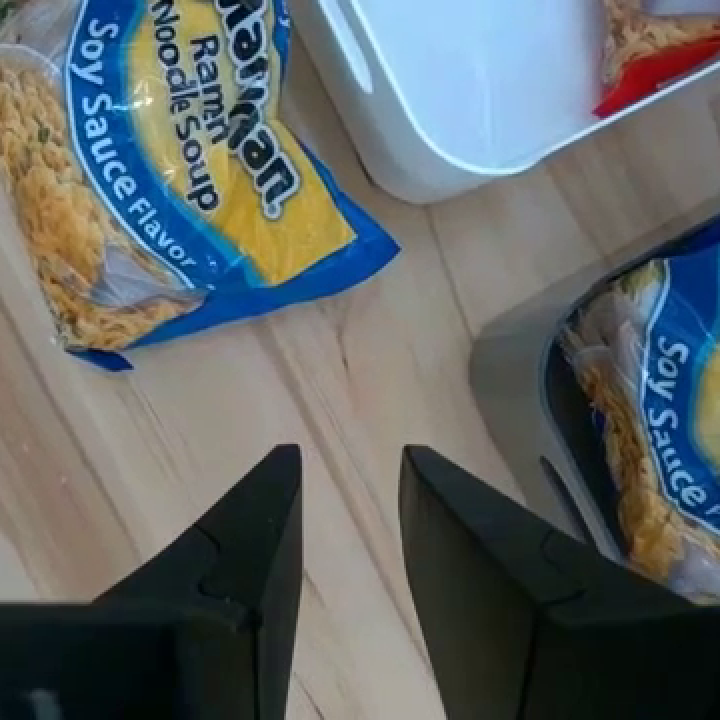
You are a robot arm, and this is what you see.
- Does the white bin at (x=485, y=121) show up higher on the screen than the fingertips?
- Yes
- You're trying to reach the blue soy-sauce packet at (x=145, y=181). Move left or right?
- Left
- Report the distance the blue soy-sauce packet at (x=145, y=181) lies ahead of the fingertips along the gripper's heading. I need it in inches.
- About 3.8 inches
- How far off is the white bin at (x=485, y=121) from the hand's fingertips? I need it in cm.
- About 18.3 centimetres
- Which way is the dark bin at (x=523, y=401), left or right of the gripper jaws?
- Right
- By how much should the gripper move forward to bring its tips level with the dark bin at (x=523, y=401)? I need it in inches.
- About 3.0 inches
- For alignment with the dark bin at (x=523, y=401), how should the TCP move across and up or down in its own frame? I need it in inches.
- 2.3 inches to the right; 0.8 inches down
